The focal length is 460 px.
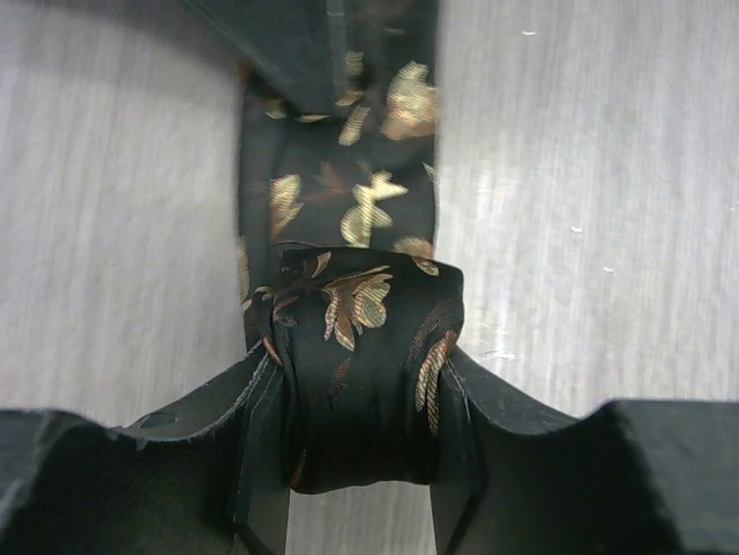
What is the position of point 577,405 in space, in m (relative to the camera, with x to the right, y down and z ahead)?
(0.075, 0.045, 0.163)

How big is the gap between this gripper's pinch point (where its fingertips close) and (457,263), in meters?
0.045

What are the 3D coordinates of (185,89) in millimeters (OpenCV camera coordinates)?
(-67, -69, 163)

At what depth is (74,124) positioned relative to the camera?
161mm

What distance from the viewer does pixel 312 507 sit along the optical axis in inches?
2.36

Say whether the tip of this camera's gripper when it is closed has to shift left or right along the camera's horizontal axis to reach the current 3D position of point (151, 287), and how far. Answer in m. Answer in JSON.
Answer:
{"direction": "left", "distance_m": 0.074}

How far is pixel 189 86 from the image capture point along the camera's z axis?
164 mm

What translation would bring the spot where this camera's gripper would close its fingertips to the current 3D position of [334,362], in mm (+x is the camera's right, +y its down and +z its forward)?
(-5, 0, -46)

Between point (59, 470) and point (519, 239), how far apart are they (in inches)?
6.16

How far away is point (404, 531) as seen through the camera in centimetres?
6.9

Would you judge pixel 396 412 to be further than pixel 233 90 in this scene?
No

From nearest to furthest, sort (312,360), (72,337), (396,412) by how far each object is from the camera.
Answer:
1. (396,412)
2. (312,360)
3. (72,337)

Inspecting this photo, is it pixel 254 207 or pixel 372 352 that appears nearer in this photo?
pixel 372 352

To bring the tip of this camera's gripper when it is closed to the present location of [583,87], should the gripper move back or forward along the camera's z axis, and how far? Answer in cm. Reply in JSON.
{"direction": "forward", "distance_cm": 2.0}

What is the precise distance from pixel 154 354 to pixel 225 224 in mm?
52

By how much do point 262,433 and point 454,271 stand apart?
0.090 m

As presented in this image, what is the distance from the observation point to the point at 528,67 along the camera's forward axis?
0.555ft

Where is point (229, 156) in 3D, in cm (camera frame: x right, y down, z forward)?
(-5.1, -4.4, 16.3)

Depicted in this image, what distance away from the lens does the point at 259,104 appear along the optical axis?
16.1 cm

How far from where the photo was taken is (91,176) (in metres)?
0.160

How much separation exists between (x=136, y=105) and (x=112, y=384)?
0.100 meters

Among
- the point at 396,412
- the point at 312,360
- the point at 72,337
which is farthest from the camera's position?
the point at 72,337

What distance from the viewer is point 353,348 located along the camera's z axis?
0.106 m

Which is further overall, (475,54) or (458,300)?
(475,54)

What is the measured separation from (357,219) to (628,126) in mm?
110

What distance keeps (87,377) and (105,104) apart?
0.319 feet

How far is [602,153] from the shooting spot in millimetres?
169
